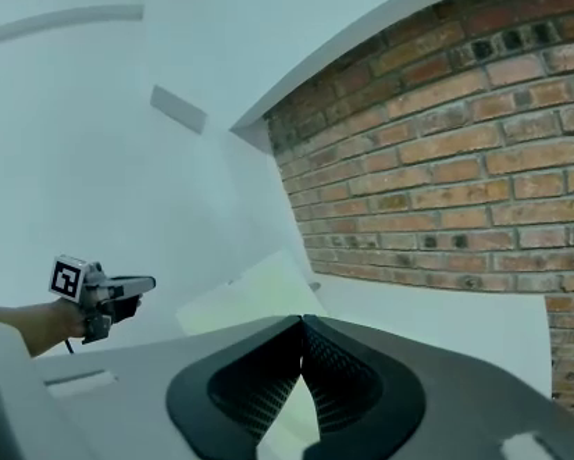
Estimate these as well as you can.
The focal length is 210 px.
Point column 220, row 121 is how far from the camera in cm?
about 69.6 centimetres

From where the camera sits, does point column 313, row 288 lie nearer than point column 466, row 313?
no

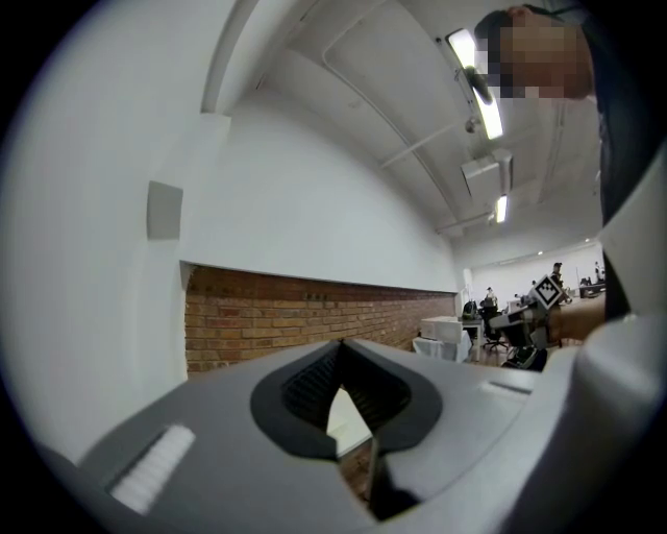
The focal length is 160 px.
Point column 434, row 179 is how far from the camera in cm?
about 204.1 centimetres

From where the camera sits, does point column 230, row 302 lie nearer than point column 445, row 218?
yes

